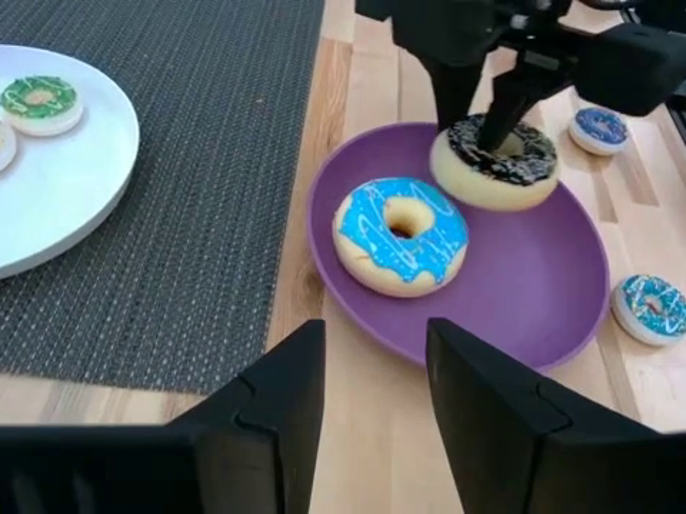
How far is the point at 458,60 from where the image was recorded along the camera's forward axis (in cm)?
21.6

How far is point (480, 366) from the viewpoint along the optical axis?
7.8cm

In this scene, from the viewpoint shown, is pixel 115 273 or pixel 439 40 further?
pixel 115 273

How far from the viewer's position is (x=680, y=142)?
1.416 ft

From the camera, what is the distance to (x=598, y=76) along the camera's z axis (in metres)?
0.220

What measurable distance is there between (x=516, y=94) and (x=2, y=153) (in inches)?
11.98

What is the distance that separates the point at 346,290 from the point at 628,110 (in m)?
0.168

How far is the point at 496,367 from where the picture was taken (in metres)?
0.077

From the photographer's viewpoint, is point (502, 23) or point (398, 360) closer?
point (502, 23)

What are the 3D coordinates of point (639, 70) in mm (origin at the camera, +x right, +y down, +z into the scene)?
(134, -84, 209)

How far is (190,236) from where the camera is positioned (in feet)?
0.944

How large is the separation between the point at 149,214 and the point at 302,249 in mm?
99

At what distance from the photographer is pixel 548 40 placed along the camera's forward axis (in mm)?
242

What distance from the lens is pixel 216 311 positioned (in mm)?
263

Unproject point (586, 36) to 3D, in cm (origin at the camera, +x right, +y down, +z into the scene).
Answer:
(12.2, -11.0, 23.2)

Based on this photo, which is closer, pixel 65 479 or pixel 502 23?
pixel 65 479

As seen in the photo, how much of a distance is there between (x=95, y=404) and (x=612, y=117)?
44.8 centimetres
